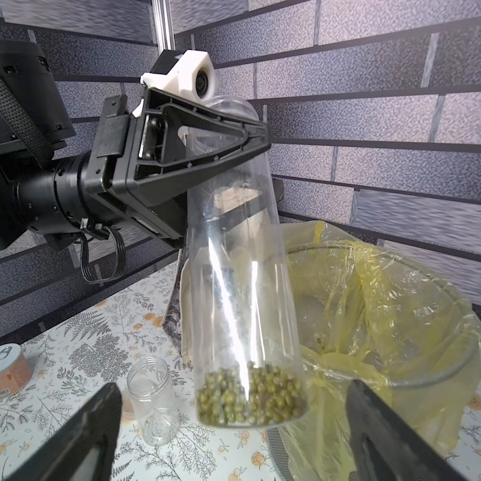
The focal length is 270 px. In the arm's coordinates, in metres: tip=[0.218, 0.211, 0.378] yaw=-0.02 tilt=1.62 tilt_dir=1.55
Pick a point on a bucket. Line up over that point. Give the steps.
Bucket: at (441, 287)
Spot straight below the gripper: below the image
Error right in the image ≈ 0.244 m
Error up in the image ≈ 0.206 m
Image right, in the arm's axes = (cos(yaw), sin(yaw)) = (cos(-0.02), sin(-0.02)) = (1.000, -0.020)
Image up, in the arm's axes = (-sin(yaw), cos(yaw)) = (0.020, 1.000)
Move = error right * image right + error up * image up = 0.244 * (1.000, -0.020) + 0.206 * (0.020, 1.000) = (0.248, 0.201) m
Goal = tip + move = (0.218, 0.211) + (0.248, 0.201) = (0.466, 0.412) m
Length of the move = sqrt(0.248^2 + 0.201^2) = 0.319 m
Lined up to begin with (within 0.02 m)? 0.319 >= 0.02, so no
